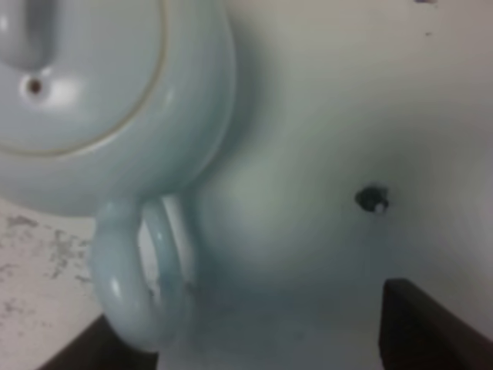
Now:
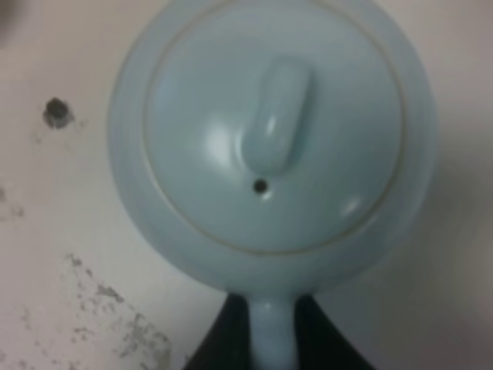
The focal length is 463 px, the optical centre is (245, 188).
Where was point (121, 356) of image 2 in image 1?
[56, 279]
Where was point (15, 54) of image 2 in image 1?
out of view
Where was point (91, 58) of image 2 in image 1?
out of view
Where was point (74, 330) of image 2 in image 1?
[0, 271]
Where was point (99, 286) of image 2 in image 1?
[10, 219]
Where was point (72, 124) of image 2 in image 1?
out of view
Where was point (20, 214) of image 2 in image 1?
out of view
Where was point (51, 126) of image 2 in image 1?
out of view
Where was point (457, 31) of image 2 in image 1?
out of view
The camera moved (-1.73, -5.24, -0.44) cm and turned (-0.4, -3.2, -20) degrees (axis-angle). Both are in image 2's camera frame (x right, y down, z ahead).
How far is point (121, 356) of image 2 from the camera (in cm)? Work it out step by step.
In image 1: (56, 279)
Lens distortion: small
Corrected for the turn = (56, 279) rotated by (0.4, 3.2, 20) degrees = (67, 210)
Parallax in y = 210 - 356 = -146 px
Pixels from centre = 210 - 188 = 22 px
Depth = (focal length · move down - pixels from centre · move ahead) / parallax = (463 · (-5.24) - 22 · (-0.44)) / (-146) = (-2426.12 - (-9.68)) / (-146) = -2416.44 / (-146) = 16.6 cm
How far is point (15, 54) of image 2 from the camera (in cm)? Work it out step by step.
In image 1: out of view, so can't triangulate
Estimated depth ≈ 17.6 cm
